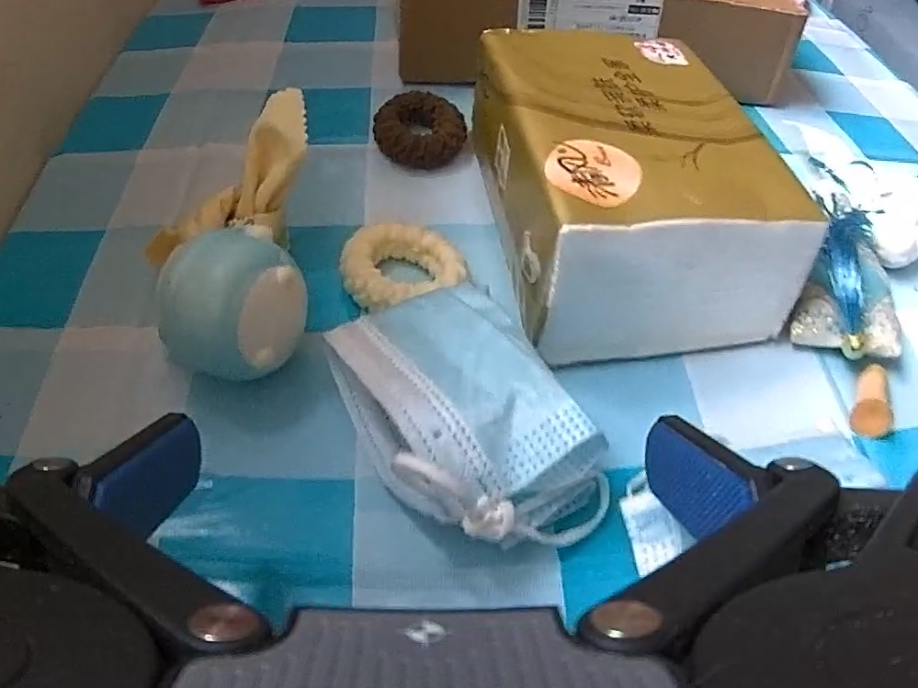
I'm curious how wide the round blue toy is. I need it in millimetres.
I'd estimate 45 millimetres.
Which is at a greater distance from the camera, the brown cardboard box at 731,25 or the round blue toy?
Probably the brown cardboard box.
